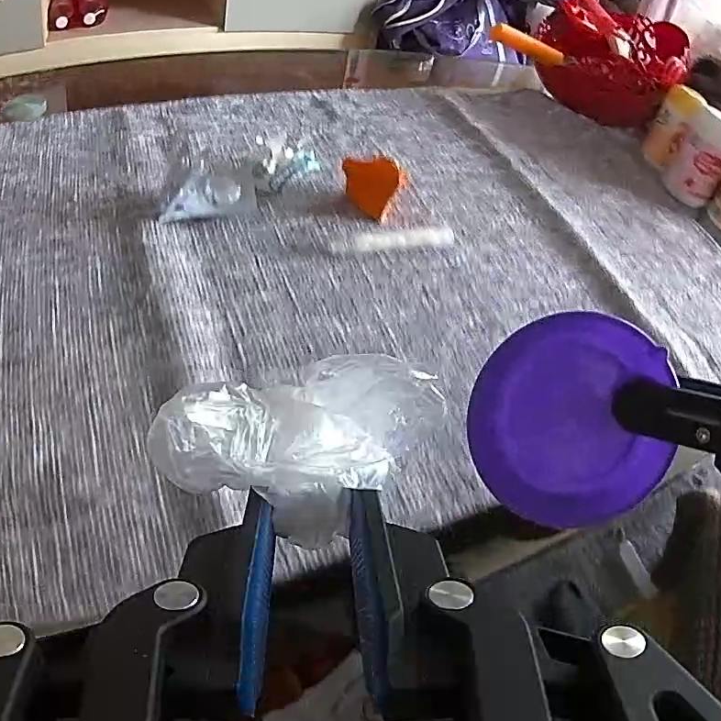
toward the purple plate near (558, 421), the camera-relative depth direction for the foil wrapper: closer
Considering only the image's vertical axis, the way the foil wrapper lies from the purple plate near (558, 421) is up.
Which way the purple plate near (558, 421) moves to reach the foil wrapper, left or right in the image: left.
The horizontal direction the pale straw-like tube must move in the image to reach the foil wrapper is left.
